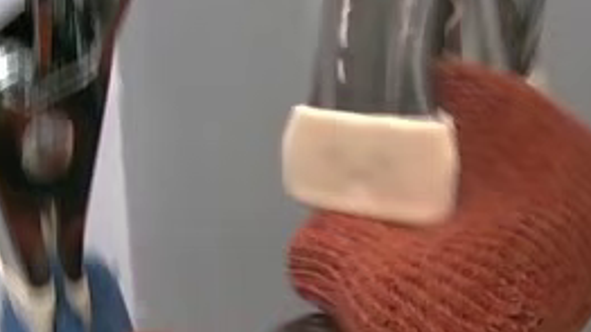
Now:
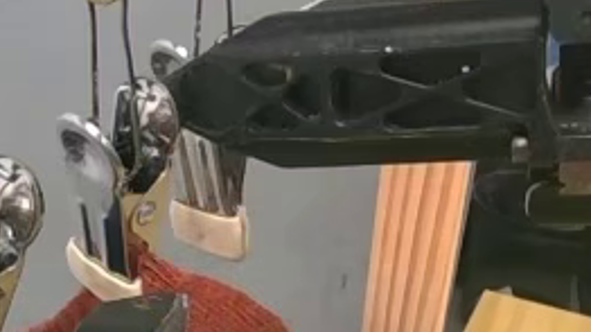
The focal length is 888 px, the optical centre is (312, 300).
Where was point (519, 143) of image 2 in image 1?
moved
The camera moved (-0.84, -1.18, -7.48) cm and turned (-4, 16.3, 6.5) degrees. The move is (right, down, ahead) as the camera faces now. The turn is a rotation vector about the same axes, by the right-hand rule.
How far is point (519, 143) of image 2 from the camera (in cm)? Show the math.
In image 1: it moved, so can't triangulate
Estimated depth ≈ 15.3 cm
